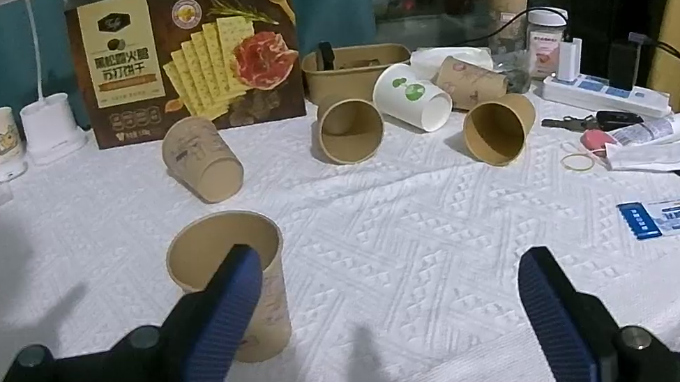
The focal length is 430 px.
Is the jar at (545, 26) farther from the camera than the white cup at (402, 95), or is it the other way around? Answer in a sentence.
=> I'd go with the jar.
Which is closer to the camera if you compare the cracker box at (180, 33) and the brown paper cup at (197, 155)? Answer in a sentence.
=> The brown paper cup is nearer.
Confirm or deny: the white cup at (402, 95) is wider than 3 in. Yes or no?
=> no
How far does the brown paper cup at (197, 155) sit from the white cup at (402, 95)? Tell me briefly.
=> Just about 10.0 in.
